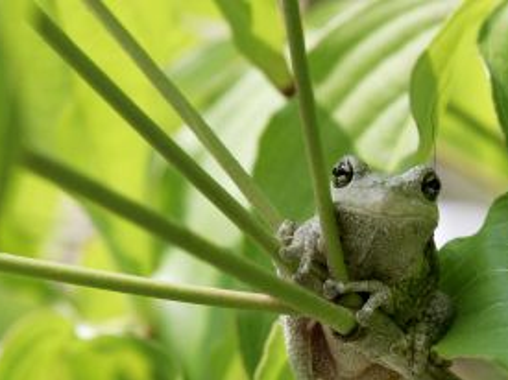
[INFO] camera depth of the frog @ <374, 277>: 32.0 centimetres
[INFO] deeper of the green stem @ <191, 240> and the spot at <80, 126>: The spot at <80, 126>
[INFO] the spot at <47, 104> distance from viewpoint: 41.2 centimetres
[INFO] viewer distance to the spot at <422, 270>: 32.2 centimetres
[INFO] depth to the spot at <65, 334>: 39.6 centimetres
